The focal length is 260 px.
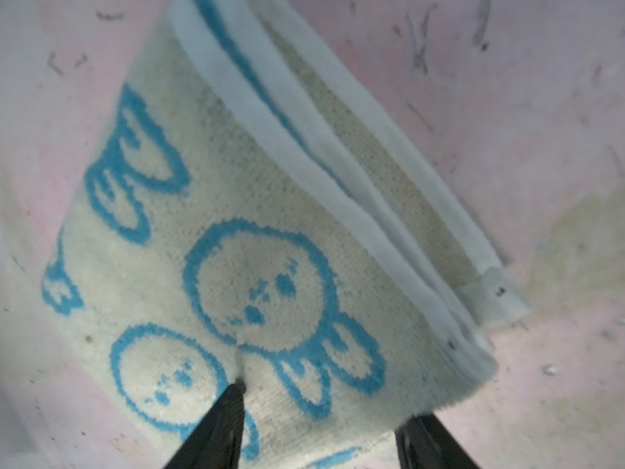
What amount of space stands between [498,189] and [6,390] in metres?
0.37

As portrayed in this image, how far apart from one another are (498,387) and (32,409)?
34.1 centimetres

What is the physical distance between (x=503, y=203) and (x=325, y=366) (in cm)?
7.7

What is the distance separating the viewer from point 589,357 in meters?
0.08

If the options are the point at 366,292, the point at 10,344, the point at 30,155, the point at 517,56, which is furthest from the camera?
the point at 10,344

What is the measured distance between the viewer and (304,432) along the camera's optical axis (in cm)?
10.4

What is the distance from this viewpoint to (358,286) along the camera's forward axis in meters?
0.09

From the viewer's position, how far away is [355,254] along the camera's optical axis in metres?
0.09

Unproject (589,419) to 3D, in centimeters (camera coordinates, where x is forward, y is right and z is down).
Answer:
(9.2, 9.9, 6.2)

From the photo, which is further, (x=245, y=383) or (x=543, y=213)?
(x=245, y=383)

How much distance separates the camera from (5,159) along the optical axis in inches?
4.64

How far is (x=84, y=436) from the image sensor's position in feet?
0.69

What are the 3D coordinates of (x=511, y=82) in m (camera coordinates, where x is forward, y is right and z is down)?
(0.066, 0.049, -0.034)

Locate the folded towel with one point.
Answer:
(258,203)

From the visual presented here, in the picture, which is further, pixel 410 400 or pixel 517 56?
pixel 410 400

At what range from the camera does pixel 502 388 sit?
9.6 centimetres

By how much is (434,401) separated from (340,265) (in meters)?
0.05

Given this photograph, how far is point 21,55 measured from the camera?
0.319 ft
